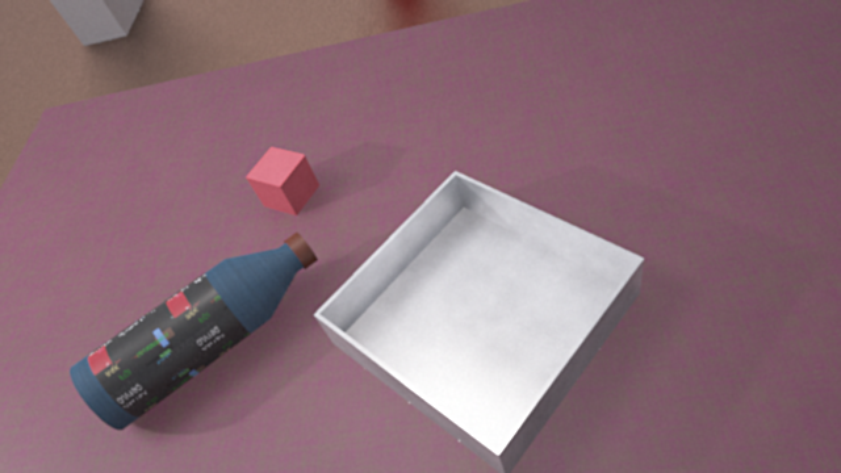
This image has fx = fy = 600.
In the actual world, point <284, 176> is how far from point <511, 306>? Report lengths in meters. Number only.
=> 0.242
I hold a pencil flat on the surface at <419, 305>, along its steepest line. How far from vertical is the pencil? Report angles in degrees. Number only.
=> 90
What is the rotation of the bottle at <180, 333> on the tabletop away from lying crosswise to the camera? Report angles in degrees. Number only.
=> 38
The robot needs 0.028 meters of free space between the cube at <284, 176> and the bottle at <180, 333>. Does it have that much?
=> yes
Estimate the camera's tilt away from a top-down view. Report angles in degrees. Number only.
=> 41
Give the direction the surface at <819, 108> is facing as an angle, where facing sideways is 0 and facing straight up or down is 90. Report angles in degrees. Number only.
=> 90
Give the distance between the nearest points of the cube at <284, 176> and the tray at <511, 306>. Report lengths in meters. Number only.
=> 0.133
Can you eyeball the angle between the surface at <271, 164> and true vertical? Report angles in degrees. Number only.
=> 90
